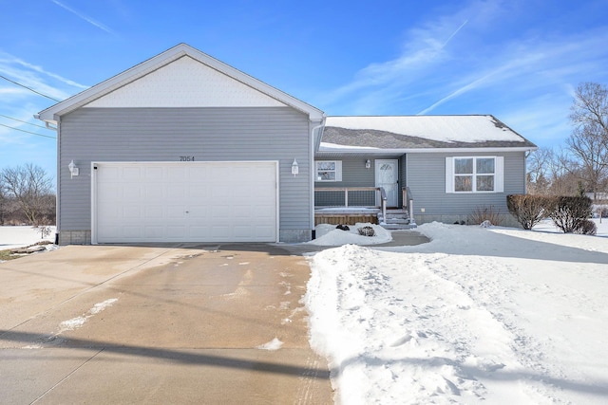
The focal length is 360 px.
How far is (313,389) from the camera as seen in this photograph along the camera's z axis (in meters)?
2.70

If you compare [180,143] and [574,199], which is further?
[574,199]

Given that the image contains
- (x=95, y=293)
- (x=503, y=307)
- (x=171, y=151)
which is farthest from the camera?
(x=171, y=151)

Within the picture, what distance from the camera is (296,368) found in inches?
119

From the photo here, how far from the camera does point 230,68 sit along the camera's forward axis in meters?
10.5

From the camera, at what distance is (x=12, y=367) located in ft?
9.95

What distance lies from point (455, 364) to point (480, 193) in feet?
47.2

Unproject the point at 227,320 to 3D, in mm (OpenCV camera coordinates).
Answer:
(-886, 1365, 4148)

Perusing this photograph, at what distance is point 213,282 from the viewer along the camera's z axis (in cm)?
586

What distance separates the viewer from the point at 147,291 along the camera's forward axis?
17.3 feet

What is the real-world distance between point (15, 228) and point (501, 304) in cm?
2470

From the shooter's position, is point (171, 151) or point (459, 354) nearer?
point (459, 354)

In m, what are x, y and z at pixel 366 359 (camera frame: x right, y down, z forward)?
(0.50, 1.26, 2.86)

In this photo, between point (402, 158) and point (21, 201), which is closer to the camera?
point (402, 158)

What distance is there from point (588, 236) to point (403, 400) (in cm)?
1283

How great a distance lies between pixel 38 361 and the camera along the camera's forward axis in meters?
3.14

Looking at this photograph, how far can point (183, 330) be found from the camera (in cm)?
385

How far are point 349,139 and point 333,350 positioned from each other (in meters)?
14.3

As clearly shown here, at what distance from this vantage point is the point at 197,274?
637cm

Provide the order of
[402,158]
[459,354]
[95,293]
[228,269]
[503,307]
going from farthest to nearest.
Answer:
[402,158]
[228,269]
[95,293]
[503,307]
[459,354]

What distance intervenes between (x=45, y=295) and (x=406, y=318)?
16.4 feet

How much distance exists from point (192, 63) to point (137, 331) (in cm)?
902

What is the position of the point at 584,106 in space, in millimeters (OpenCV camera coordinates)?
(22287, -7618, 28422)
